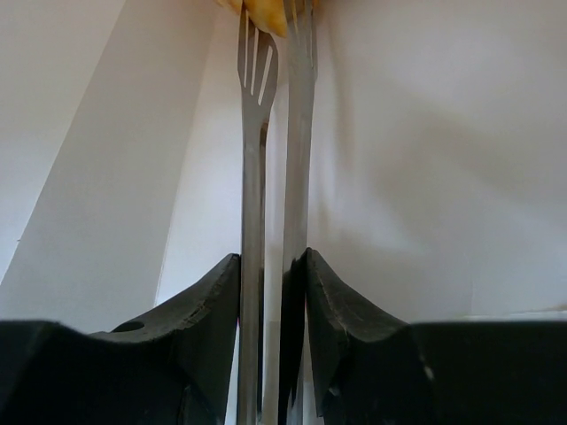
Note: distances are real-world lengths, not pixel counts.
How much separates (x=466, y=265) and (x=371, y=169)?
2.44 inches

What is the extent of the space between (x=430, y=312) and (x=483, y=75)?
10.2 cm

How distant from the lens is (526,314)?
0.13 metres

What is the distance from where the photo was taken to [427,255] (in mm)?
153

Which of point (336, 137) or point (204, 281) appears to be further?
point (336, 137)

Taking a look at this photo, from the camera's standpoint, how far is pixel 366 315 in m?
0.08

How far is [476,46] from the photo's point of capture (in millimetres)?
147

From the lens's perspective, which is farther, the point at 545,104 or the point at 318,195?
the point at 318,195

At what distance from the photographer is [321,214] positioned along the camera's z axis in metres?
0.18

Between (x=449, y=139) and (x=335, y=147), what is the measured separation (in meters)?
0.06

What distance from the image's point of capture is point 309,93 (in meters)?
0.17

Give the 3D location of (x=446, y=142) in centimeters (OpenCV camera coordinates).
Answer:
(7.0, -3.1, 15.2)

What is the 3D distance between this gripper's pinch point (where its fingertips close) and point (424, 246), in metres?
0.07

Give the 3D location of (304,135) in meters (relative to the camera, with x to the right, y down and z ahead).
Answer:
(0.009, -0.039, 0.170)

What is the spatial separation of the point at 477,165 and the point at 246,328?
114 millimetres

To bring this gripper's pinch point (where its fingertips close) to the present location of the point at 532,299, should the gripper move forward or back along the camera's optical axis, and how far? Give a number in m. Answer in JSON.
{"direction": "back", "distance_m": 0.023}

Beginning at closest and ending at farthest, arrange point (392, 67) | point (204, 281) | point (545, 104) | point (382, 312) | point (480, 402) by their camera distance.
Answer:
point (480, 402), point (382, 312), point (204, 281), point (545, 104), point (392, 67)

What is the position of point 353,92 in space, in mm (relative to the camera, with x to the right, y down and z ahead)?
(36, -65, 184)

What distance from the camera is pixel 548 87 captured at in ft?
0.43

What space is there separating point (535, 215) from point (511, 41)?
0.233 ft

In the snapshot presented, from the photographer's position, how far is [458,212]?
14.6cm

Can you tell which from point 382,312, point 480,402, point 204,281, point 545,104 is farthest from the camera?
point 545,104

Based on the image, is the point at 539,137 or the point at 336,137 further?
the point at 336,137

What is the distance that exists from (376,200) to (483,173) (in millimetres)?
48

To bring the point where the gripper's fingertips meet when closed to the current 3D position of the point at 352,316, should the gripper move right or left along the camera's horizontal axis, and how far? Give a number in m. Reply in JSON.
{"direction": "right", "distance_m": 0.021}

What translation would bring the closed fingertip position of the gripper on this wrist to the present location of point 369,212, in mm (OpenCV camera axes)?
(47, -20, 23)

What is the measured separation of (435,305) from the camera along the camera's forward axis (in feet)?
0.49
